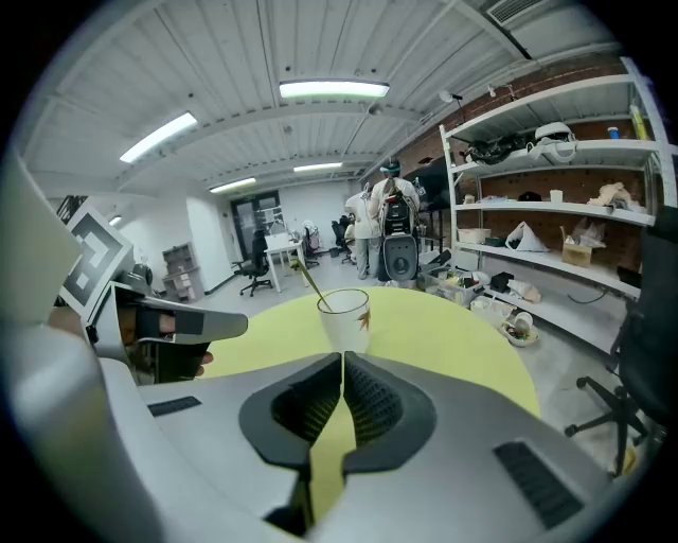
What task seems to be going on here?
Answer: A gripper seems to be about to handle a cup with a stirrer or spoon in it on a table.
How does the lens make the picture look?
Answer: Wide and curved, with dark corners
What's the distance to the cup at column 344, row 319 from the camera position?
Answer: 0.23m.
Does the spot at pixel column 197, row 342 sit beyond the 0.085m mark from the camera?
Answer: Yes
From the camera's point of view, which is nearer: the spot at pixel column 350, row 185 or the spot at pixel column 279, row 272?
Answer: The spot at pixel column 279, row 272.
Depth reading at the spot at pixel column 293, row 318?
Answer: I'd estimate 0.42m.
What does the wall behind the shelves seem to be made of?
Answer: Brick
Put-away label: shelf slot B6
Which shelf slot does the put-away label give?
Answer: B6
